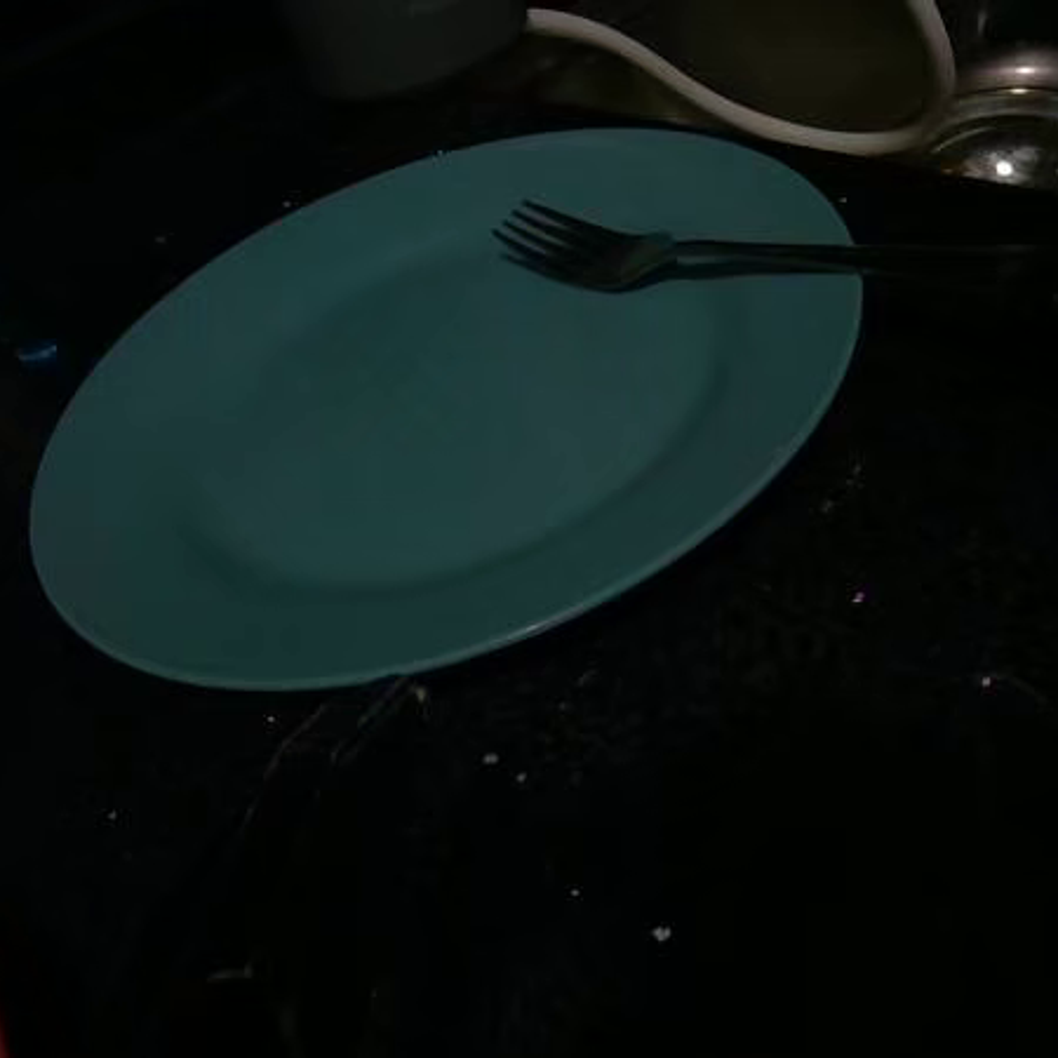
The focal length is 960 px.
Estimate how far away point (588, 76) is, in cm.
44.6
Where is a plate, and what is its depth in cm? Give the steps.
Position in the image: (377, 452)
Edges: (34, 556), (820, 275)
Apparent size = sqrt((820 - 34)^2 + (556 - 275)^2) = 835 px
Physical size ≈ 18.4 cm
Distance = focal length * physical size / apparent size = 960 * 18.4 / 835 = 21.2 cm
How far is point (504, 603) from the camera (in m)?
0.17
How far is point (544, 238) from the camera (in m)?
0.27
